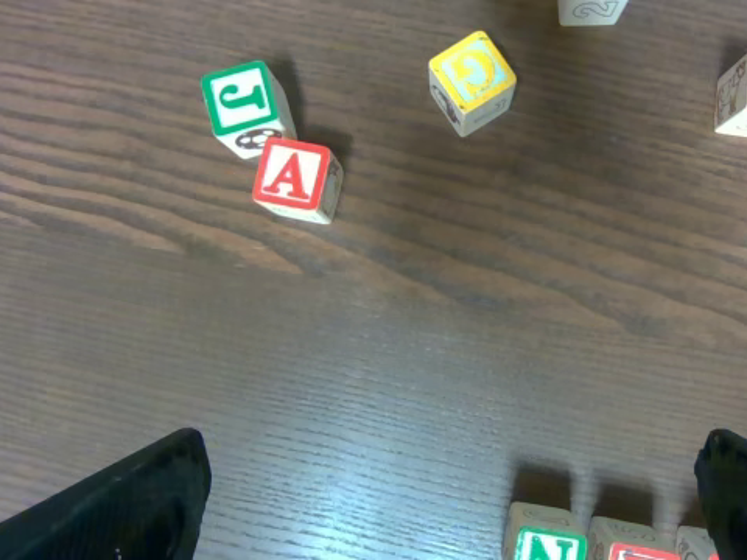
If I want to set a napkin beside the red-bordered cube at x=298, y=181 on the side away from the green-R wooden cube at x=543, y=535, which side of the red-bordered cube at x=298, y=181 is that in the image, right or left?
Answer: Left
If the green-R wooden cube at x=543, y=535 were knocked directly away from the red-bordered cube at x=298, y=181, would it slide toward the right or left edge of the picture?
Answer: Right
